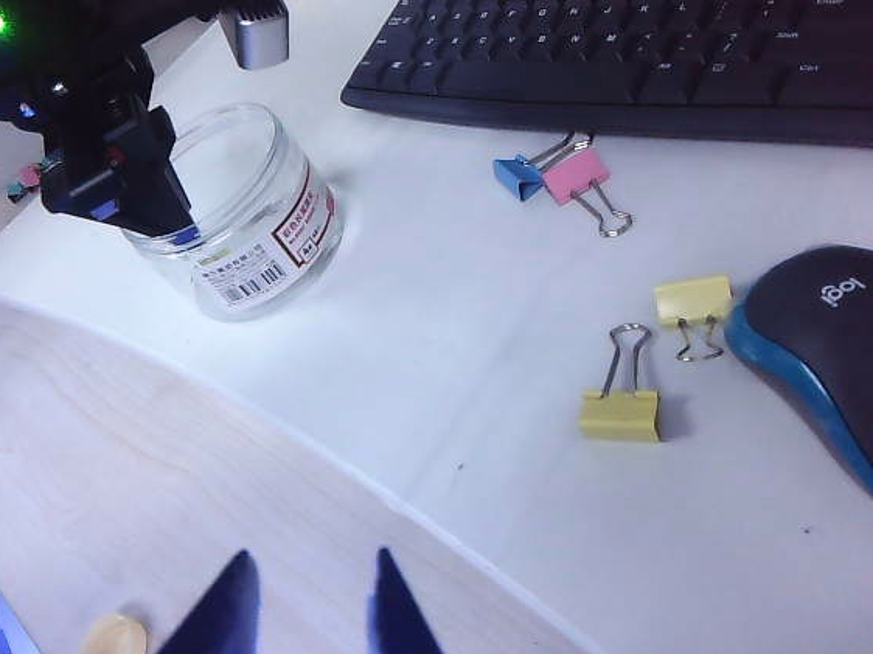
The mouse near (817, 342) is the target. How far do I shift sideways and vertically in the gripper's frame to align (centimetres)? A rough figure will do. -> Move 13 cm to the right and 4 cm down.
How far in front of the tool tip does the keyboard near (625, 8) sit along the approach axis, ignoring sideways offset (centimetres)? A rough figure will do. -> 31 cm or so.
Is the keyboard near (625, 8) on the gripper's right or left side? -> My answer: right.
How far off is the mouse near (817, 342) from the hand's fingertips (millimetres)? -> 171 mm, roughly.
